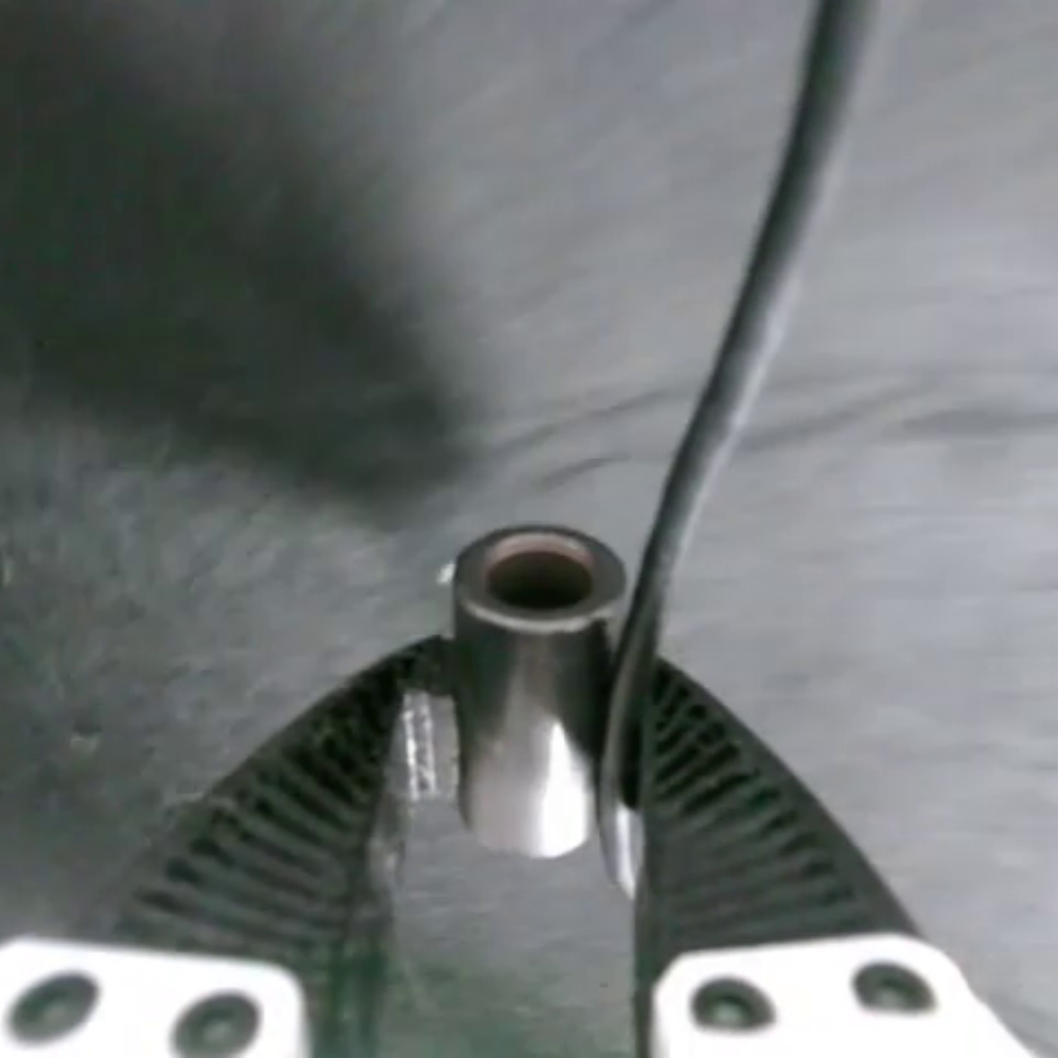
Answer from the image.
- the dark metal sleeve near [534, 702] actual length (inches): 1.6
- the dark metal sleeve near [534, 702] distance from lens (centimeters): 11.0
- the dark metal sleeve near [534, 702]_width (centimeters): 1.8
